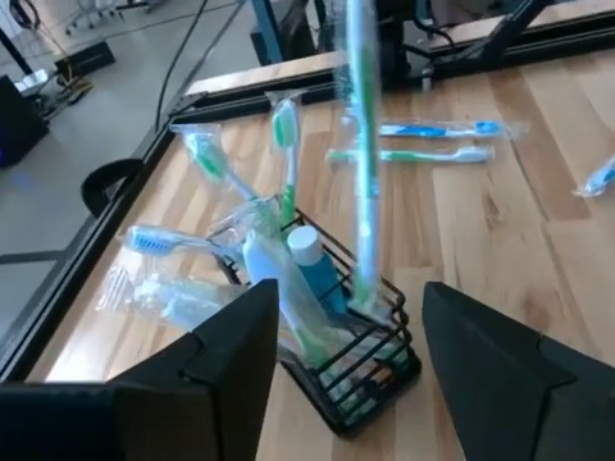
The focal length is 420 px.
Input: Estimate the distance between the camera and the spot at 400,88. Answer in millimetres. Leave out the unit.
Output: 634
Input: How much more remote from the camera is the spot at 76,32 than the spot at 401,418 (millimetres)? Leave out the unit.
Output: 4896
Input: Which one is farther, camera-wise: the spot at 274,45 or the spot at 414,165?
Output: spot at 274,45
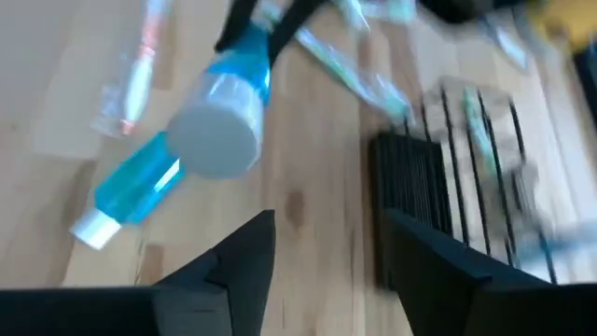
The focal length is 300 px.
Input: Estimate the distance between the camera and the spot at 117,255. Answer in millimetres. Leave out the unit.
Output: 205
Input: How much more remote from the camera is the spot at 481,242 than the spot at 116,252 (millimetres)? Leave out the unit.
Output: 110
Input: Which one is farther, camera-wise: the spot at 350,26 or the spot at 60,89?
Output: spot at 350,26
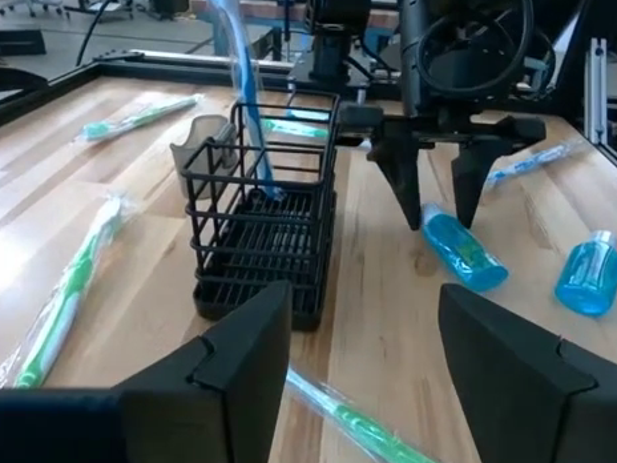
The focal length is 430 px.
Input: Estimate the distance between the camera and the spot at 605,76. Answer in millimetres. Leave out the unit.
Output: 568
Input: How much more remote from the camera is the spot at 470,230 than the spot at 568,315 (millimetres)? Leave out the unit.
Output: 87
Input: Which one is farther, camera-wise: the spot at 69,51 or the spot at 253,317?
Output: spot at 69,51
